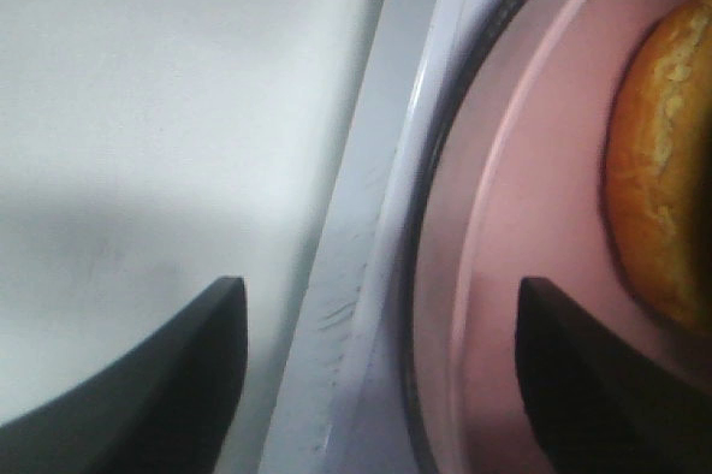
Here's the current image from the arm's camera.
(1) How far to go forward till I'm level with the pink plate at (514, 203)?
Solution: About 5.4 centimetres, forward only.
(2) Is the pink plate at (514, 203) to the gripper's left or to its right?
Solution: Right, judging by the image.
